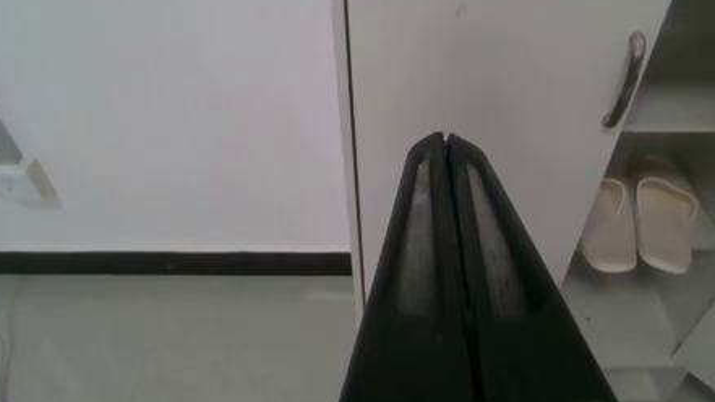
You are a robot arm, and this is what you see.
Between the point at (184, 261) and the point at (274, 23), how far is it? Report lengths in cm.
63.5

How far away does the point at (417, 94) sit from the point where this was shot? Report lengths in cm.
49.0

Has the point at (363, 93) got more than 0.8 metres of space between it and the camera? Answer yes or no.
no

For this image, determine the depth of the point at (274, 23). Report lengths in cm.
78.7

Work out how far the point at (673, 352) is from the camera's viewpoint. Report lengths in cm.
90.3

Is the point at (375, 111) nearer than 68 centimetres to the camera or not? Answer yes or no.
yes

